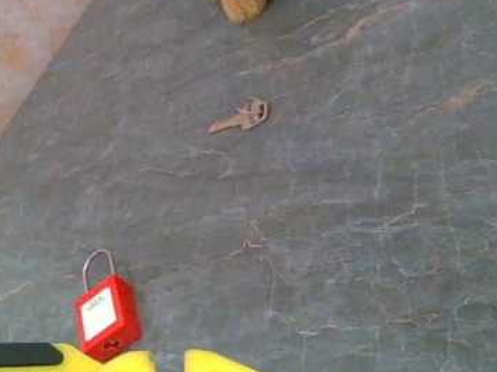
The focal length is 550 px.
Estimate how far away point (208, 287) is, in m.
0.352
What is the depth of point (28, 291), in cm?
46.9
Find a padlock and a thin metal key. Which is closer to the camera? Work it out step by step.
Padlock: pixel (108, 323), depth ≈ 35.9 cm
Thin metal key: pixel (254, 111), depth ≈ 41.8 cm
Comparison: 35.9 < 41.8
Answer: padlock
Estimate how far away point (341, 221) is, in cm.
31.9
